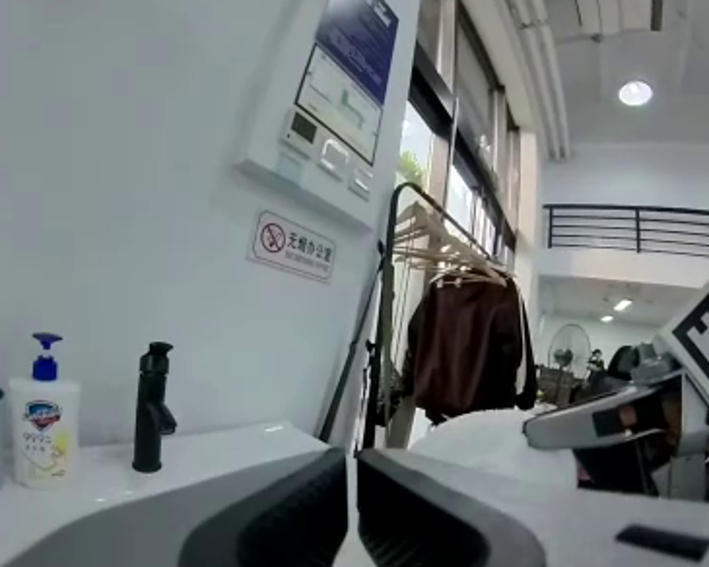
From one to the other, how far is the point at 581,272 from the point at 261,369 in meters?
5.652

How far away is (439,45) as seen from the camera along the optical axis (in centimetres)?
226.2

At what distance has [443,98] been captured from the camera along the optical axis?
1.873m

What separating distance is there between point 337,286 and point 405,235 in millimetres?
399

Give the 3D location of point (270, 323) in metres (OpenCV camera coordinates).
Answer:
(-0.191, 0.090, 0.649)

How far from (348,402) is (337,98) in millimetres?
854

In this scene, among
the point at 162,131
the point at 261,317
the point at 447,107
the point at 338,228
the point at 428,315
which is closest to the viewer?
the point at 162,131

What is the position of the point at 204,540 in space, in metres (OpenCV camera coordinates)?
(-0.034, 0.057, 0.047)

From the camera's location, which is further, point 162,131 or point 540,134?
point 540,134

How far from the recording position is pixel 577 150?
193.92 inches

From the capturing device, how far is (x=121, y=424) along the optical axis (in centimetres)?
39.1

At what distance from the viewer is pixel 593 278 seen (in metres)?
4.265

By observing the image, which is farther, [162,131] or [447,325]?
[447,325]

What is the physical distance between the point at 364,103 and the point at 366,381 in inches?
32.28

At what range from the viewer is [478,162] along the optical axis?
245.9 centimetres

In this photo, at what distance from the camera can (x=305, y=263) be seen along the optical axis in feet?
2.375

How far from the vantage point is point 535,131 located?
446.2 cm

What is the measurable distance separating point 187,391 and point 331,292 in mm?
438

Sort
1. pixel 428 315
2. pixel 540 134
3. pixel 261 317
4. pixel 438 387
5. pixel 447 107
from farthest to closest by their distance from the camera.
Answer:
pixel 540 134 > pixel 447 107 > pixel 428 315 > pixel 438 387 > pixel 261 317

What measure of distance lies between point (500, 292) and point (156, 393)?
1.300m

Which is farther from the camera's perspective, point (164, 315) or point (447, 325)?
point (447, 325)

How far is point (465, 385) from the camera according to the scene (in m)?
1.248

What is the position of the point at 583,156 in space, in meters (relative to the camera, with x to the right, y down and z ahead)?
(4.588, -2.651, 4.828)
